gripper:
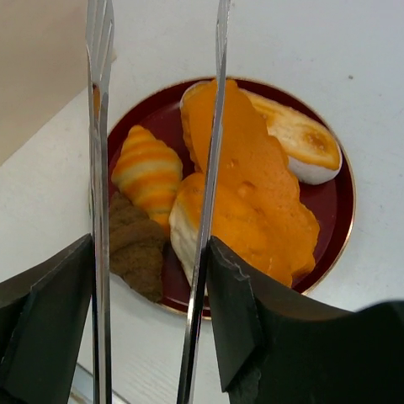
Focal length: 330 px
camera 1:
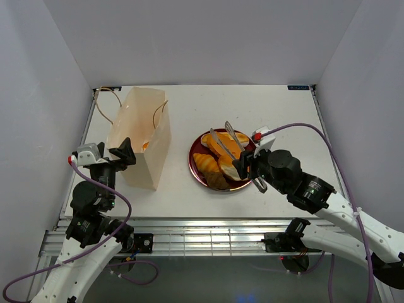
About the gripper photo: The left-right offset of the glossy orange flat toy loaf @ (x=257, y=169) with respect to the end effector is 9.9 centimetres right.
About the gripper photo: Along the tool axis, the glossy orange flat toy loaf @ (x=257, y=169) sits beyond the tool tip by 15.8 centimetres.
